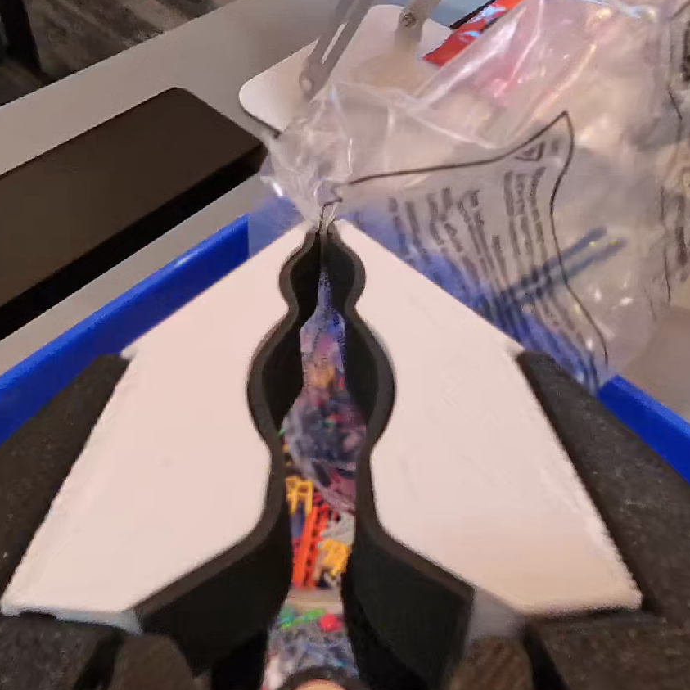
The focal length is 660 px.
Out of the blue bin at (92, 330) and the surface at (406, 488), the one further from the camera is the blue bin at (92, 330).
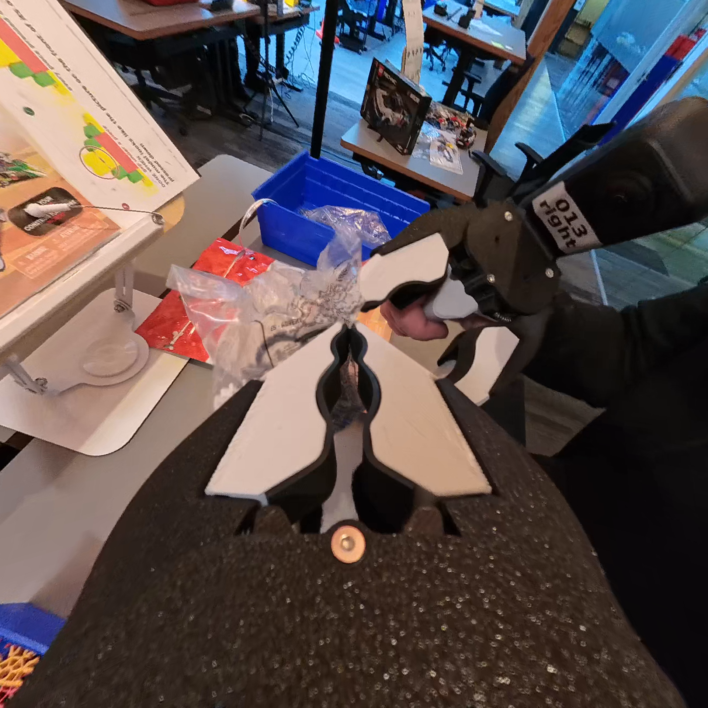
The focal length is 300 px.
Out of the red card at (229, 264) and the white stand at (76, 402), the one further from the camera is the red card.
